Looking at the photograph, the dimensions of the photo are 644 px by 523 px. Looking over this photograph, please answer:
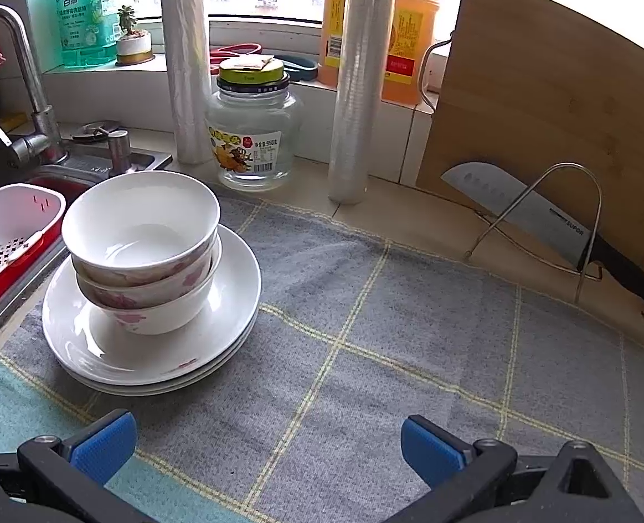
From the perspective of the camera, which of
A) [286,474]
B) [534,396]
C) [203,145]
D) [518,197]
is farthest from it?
[203,145]

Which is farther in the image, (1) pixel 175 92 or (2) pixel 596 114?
(1) pixel 175 92

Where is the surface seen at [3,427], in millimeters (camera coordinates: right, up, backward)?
(-252, -126, -237)

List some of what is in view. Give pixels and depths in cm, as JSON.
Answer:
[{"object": "cutting board", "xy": [578, 124], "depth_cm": 35.3}, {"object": "cloth", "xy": [395, 329], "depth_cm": 36.0}]

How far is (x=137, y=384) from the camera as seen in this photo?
25.0 centimetres

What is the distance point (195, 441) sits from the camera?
10.21 inches

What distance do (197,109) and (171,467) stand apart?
42.2 cm

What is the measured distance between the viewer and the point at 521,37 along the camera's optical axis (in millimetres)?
342

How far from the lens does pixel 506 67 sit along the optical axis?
1.179ft

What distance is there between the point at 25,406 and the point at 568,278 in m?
0.585

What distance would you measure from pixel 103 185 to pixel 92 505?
0.272 m

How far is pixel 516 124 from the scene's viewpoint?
0.376 metres

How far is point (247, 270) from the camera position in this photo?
0.338 m

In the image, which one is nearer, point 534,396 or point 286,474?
point 286,474

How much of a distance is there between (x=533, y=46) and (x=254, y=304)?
0.374 meters

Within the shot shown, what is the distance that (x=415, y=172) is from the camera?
20.65 inches

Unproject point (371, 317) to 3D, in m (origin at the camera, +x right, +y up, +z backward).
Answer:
(0.044, -0.050, -0.366)

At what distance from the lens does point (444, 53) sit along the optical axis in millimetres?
451
